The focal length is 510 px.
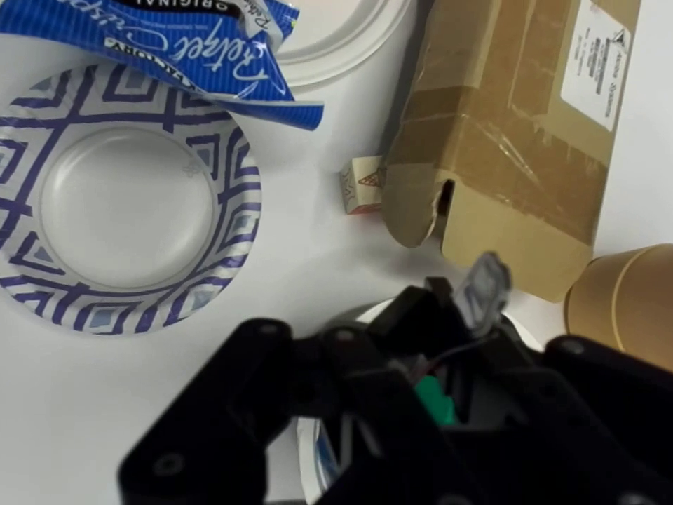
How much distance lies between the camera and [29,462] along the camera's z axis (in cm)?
27.9

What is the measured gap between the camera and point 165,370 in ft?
0.989

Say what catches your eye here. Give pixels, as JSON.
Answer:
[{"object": "spoon", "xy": [483, 294]}]

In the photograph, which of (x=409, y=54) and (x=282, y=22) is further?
(x=409, y=54)

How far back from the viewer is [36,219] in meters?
0.290

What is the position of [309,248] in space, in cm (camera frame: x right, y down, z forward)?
(-1.8, -0.3, 33.2)

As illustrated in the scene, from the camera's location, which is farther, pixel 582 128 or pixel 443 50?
pixel 582 128

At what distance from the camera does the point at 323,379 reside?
113mm

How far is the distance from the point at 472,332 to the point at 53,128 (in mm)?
266

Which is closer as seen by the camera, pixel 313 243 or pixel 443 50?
pixel 443 50

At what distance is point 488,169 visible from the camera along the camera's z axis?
0.941 ft

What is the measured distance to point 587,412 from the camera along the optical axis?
0.303 feet

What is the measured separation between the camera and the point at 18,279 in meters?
0.258

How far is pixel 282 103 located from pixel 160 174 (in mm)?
116

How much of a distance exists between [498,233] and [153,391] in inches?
8.61

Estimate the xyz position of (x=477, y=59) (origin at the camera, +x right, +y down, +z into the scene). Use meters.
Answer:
(0.079, -0.109, 0.292)

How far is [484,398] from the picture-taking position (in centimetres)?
11.3

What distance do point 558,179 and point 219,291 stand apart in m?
0.210
